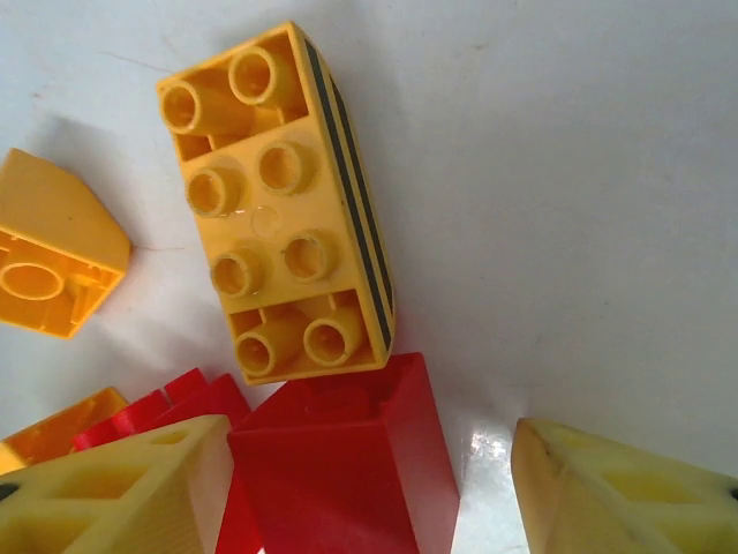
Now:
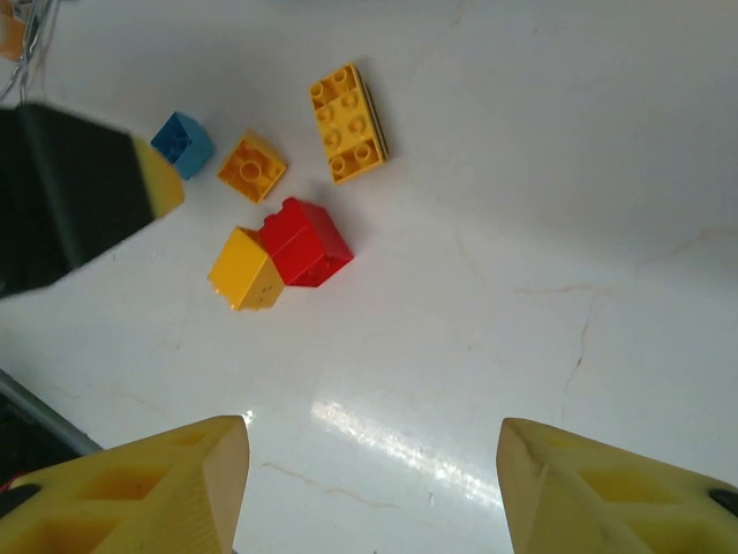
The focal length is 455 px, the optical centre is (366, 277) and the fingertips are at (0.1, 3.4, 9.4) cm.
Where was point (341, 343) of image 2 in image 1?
out of view
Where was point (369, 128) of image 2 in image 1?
[350, 270]
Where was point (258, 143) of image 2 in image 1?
[36, 228]
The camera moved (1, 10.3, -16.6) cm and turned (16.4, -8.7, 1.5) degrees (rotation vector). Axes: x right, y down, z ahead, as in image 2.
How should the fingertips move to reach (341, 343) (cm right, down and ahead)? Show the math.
Same point in image 1: out of view, so can't triangulate
Estimated depth ≈ 26.7 cm
Right of the camera = (x − centre x) × depth / focal length = (341 − 366) × 26.7 / 455 = -1.5 cm
Down from the camera = (y − centre y) × depth / focal length = (343 − 277) × 26.7 / 455 = 3.9 cm
From the fingertips = (right, down, depth) − fingertips = (-1.5, 3.9, 26.7) − (0.1, 3.4, 9.4) = (-1.6, 0.5, 17.3) cm
Would closing now pinch that exact spot? no
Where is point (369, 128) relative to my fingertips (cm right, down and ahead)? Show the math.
Same point in image 1: (350, 270)
Lens distortion: small
With the camera's turn undone = (350, 270) rotated by (-16.4, 8.7, -1.5) degrees = (422, 403)
Parallax in y = 403 − 128 = 275 px
Pixels from centre = 403 − 277 = 126 px
Depth = (focal length × move down − pixels from centre × move ahead) / parallax = (455 × 10.3 − 126 × (-16.6)) / 275 = (4686.5 − (-2091.6)) / 275 = 6778.1 / 275 = 24.6 cm
Right of the camera = (x − centre x) × depth / focal length = (369 − 366) × 24.6 / 455 = 0.2 cm
Down from the camera = (y − centre y) × depth / focal length = (128 − 277) × 24.6 / 455 = -8.1 cm
From the fingertips = (right, down, depth) − fingertips = (0.2, -8.1, 24.6) − (0.1, 3.4, 9.4) = (0.1, -11.5, 15.2) cm
Would closing now pinch that exact spot? no
